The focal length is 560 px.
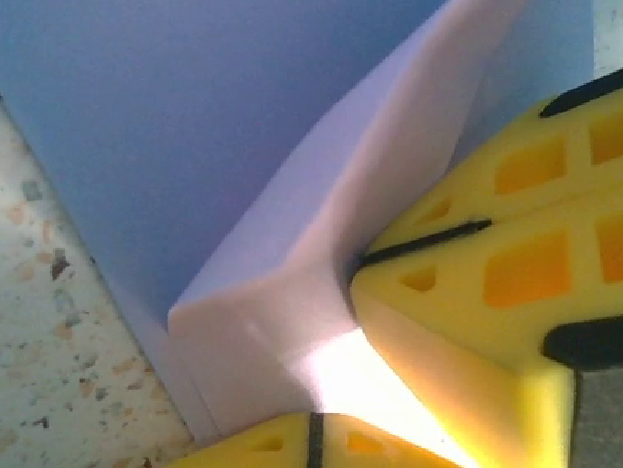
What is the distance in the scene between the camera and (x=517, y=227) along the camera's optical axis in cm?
6.9

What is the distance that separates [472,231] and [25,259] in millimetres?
55

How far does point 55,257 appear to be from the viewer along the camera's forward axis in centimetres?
6.3

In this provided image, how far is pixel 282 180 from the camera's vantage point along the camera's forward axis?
7.7 cm

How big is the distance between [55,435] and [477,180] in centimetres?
6.7

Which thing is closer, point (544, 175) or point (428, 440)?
point (544, 175)

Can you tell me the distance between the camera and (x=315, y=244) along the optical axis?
0.081 m

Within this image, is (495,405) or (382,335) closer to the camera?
(495,405)

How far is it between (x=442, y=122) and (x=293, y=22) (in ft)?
0.102

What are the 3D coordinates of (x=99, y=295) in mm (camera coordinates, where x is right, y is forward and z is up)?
(-26, 67, -7)

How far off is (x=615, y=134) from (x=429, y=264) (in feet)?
0.100

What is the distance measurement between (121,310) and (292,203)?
0.027m

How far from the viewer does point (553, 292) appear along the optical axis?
68 mm

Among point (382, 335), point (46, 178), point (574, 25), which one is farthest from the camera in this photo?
point (574, 25)

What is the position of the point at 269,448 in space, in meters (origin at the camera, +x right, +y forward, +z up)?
(-0.006, 0.079, -0.031)

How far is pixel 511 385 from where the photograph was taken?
0.184 feet

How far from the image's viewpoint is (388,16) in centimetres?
7.9

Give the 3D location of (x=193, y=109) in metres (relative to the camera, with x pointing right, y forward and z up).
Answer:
(-0.014, 0.067, 0.015)

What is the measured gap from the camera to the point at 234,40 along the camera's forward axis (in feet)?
0.222

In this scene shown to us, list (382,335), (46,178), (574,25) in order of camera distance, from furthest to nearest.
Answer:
(574,25) → (382,335) → (46,178)

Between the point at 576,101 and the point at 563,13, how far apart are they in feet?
0.094

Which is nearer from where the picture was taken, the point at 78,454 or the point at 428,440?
the point at 78,454

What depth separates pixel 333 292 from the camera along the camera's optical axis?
86 mm
